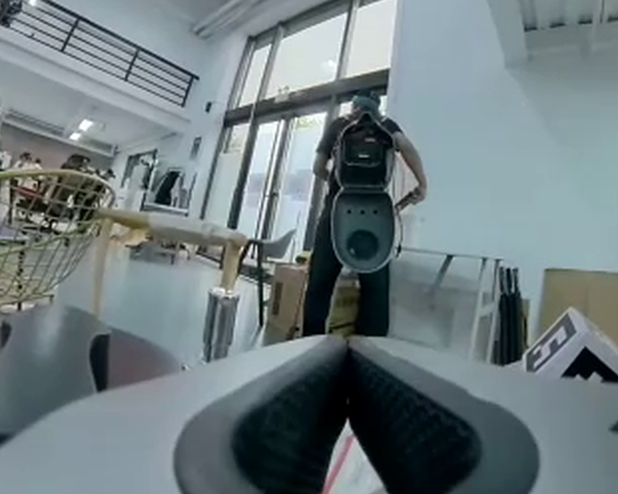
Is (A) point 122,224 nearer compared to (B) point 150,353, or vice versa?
(B) point 150,353

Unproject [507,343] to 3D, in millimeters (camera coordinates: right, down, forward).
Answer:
(1275, 694, 1750)

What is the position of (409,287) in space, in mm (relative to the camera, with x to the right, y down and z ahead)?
(774, 336, 2286)

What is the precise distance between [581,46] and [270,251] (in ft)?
9.782

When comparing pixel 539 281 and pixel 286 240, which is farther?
pixel 286 240

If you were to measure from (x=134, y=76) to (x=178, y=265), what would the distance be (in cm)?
368.9

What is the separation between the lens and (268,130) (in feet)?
14.126

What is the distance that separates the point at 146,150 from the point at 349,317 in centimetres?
630.7

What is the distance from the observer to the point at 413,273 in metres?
2.261

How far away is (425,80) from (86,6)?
589.4 centimetres

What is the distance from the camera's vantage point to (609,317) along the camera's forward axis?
1416mm

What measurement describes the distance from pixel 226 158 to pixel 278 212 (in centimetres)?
178.8

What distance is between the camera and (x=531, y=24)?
5.179 ft

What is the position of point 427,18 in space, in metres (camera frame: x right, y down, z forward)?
(1.191, -2.297, 2.331)

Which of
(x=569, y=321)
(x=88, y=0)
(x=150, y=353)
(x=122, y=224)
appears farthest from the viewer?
(x=88, y=0)

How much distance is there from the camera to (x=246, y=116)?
4.689 meters

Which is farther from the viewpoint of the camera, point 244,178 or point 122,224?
point 244,178

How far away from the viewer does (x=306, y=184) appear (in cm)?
370.5

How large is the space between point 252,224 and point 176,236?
3657mm

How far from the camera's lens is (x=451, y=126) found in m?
2.189

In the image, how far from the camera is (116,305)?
207.1 cm

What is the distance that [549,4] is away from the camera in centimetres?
131.8

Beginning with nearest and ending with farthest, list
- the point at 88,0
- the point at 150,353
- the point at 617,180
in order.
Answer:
the point at 150,353, the point at 617,180, the point at 88,0
